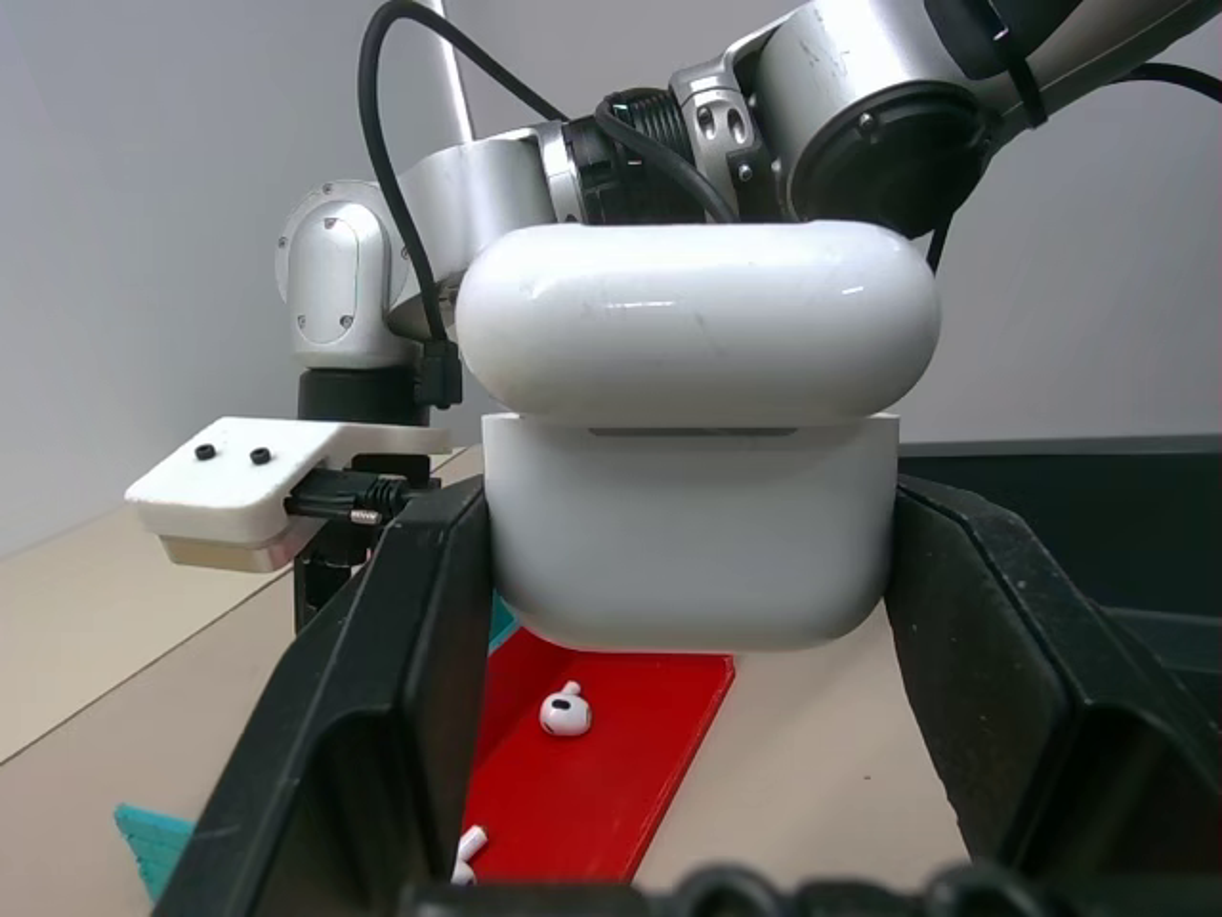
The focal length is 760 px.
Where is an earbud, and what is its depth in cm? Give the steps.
Pixel: (566, 715)
Edge pixels: (540, 724), (587, 702)
Size in pixels = sqrt((587 - 540)^2 + (724 - 702)^2) = 52 px
Real size ≈ 1.8 cm
Distance = focal length * real size / size in pixels = 760 * 1.8 / 52 = 26.3 cm
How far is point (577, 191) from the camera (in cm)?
24.9
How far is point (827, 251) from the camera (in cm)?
7.3
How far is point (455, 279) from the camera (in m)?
0.24
